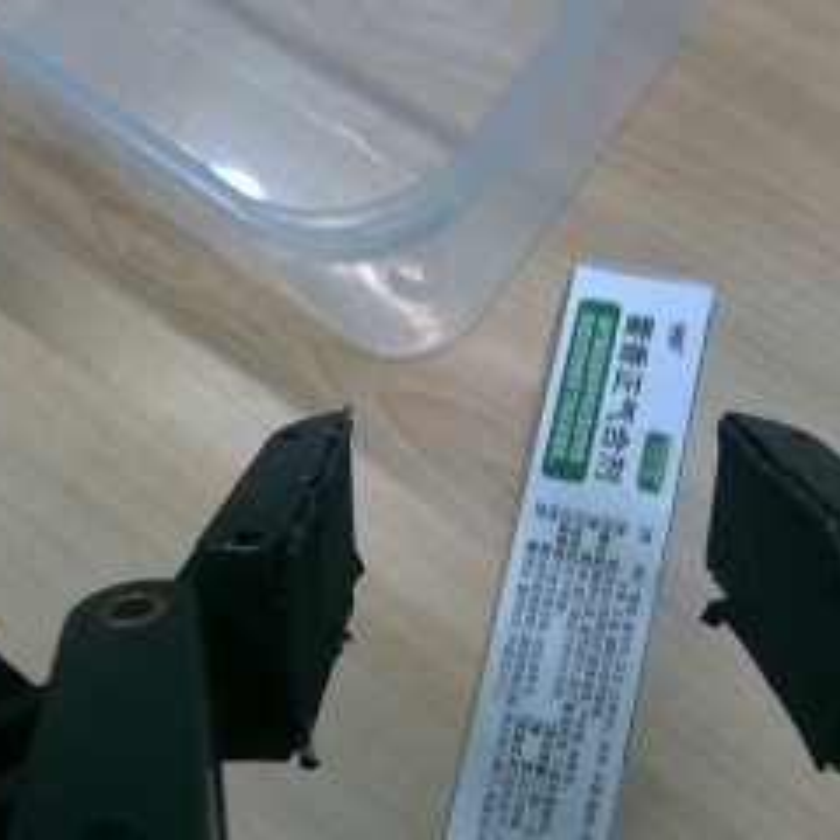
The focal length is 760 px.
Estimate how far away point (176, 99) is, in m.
0.27
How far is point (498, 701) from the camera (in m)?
0.14
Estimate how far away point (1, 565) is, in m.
0.24
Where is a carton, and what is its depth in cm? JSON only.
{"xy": [586, 561], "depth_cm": 13.9}
